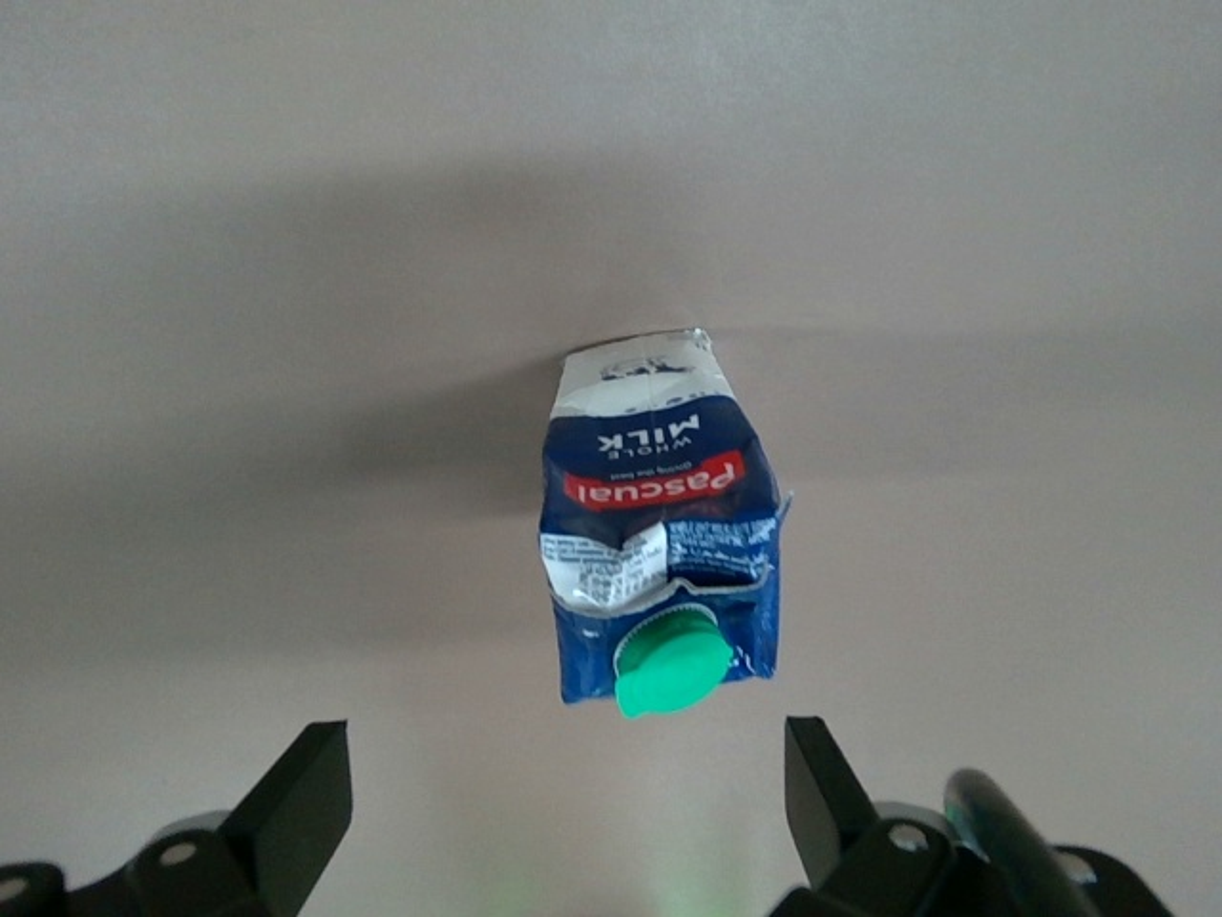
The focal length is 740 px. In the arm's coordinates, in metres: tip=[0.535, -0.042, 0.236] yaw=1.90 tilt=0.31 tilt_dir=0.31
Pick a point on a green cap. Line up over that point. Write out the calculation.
Green cap: pixel (673, 660)
Spot straight below the gripper: (573, 630)
Offset right in the picture ≈ 0.027 m
Offset up in the picture ≈ -0.008 m
Picture right, in the arm's axes = (cos(yaw), sin(yaw)) = (cos(1.90), sin(1.90)) = (-0.323, 0.946)
Picture up, in the arm's axes = (-sin(yaw), cos(yaw)) = (-0.946, -0.323)
Move = offset right × picture right + offset up × picture up = 0.027 × (-0.323, 0.946) + (-0.008) × (-0.946, -0.323) = (-0.001, 0.028) m
New position = tip + move = (0.535, -0.042) + (-0.001, 0.028) = (0.534, -0.014) m
Length of the move = √((-0.001)² + 0.028²) = 0.028 m
Lined up before moving (within 0.02 m)? 0.028 ≥ 0.02, so no
